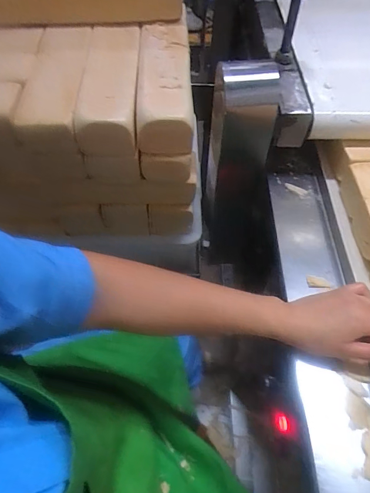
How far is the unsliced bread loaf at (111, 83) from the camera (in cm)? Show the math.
Endpoints: (108, 26), (104, 155)
True size ≈ 20.0 cm
Size in pixels = sqrt((108 - 104)^2 + (155 - 26)^2) = 129 px
Focal length ≈ 360 px
Depth = focal length * true size / size in pixels = 360 * 20.0 / 129 = 55.8 cm
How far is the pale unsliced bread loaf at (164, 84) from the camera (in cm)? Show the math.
Endpoints: (165, 23), (165, 155)
True size ≈ 20.2 cm
Size in pixels = 155 - 23 = 132 px
Depth = focal length * true size / size in pixels = 360 * 20.2 / 132 = 55.1 cm
